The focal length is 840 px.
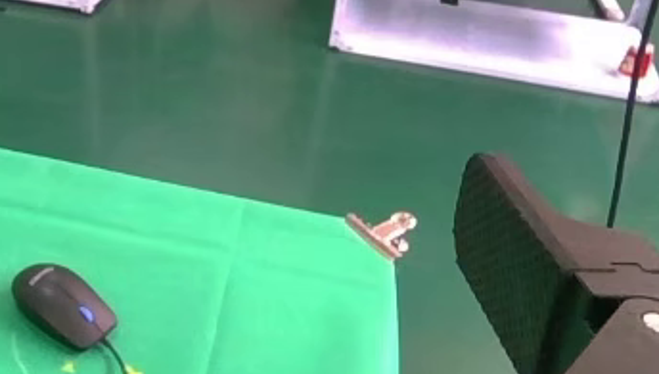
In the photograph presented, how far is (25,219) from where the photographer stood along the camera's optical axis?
2.587ft

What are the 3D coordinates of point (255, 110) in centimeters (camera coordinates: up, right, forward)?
(20.3, -20.1, 221.5)

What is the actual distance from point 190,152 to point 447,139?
0.671 meters

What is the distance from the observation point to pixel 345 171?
2.065 metres

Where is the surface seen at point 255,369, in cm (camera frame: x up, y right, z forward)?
(-15.1, -6.4, 71.0)

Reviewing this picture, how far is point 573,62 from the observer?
2.628 m

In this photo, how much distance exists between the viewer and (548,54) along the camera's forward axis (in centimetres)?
264.9

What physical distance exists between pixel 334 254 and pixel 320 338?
0.109 meters

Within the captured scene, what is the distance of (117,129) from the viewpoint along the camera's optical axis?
6.685 ft

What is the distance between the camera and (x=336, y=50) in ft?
8.321

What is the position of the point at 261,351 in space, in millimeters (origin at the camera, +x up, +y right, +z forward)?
(-140, -61, 725)

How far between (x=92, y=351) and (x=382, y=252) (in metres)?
0.308

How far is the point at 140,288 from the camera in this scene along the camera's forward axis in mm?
752

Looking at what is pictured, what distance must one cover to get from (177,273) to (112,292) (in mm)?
66

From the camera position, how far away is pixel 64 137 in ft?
6.464

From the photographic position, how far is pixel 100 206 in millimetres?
827
